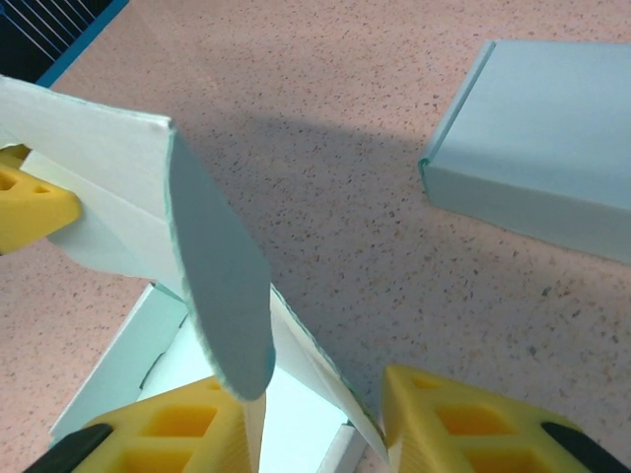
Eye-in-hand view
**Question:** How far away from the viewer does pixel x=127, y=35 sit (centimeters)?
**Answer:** Depth: 57.8 cm.

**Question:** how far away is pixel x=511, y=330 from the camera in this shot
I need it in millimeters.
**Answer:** Roughly 192 mm.

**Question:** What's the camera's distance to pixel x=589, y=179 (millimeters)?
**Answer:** The camera is 172 mm from pixel x=589, y=179.

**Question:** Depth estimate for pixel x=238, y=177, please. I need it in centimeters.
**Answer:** Approximately 32.4 cm.

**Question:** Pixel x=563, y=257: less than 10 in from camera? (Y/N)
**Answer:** Y.

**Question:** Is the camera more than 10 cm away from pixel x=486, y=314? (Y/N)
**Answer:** Y.

